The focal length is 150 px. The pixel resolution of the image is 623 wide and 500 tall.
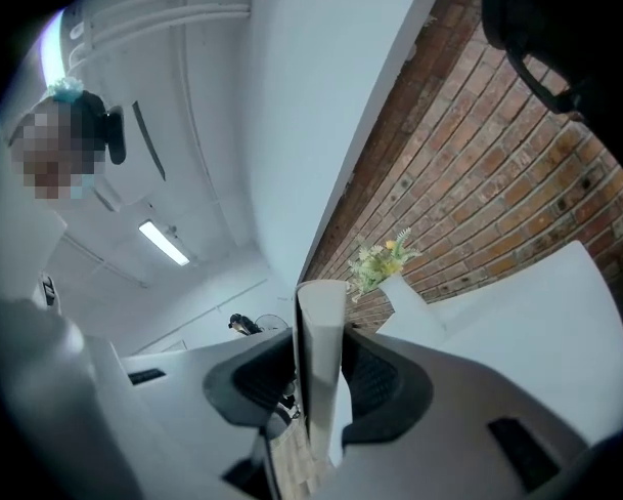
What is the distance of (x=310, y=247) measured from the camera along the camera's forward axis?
48.85 inches

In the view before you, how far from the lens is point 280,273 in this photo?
2.703 meters

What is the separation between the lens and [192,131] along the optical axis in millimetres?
1210

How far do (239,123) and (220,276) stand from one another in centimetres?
303.4

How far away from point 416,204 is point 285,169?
844 mm

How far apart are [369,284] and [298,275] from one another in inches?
60.47

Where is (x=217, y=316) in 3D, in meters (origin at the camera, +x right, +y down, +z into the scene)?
(-2.004, 1.389, 2.842)

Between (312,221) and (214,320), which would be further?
(214,320)

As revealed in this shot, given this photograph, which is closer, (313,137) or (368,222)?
(313,137)

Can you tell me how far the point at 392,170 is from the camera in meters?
0.561

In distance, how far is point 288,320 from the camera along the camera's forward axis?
9.858 feet

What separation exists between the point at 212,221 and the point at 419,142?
10.062ft

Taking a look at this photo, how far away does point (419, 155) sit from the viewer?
1.437ft

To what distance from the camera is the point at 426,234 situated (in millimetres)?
553

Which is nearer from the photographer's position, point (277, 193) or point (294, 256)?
point (277, 193)

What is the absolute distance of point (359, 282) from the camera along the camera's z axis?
412 mm

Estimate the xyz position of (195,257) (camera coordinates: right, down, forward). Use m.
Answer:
(-2.553, 0.161, 2.964)

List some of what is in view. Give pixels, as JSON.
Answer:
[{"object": "case", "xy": [319, 308]}]
